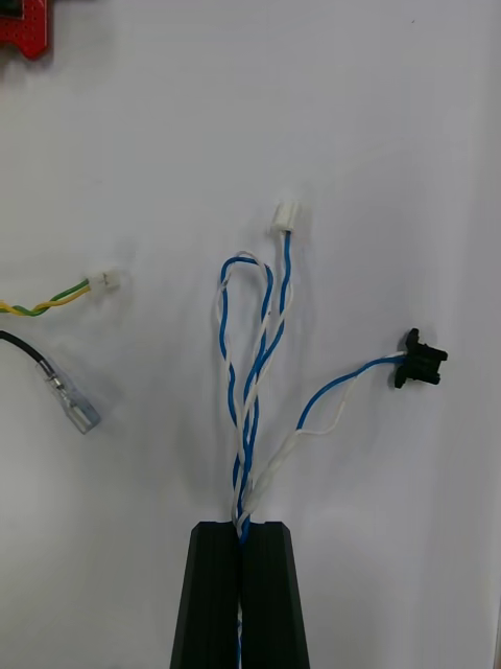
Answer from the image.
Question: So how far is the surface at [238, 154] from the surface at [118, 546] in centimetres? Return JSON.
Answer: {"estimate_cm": 11.4}

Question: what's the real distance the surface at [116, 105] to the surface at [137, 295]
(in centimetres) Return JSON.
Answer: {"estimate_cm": 4.6}

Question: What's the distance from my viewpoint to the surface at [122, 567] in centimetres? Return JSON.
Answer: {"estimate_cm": 12.1}

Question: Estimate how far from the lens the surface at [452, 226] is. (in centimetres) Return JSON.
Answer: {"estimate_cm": 10.2}

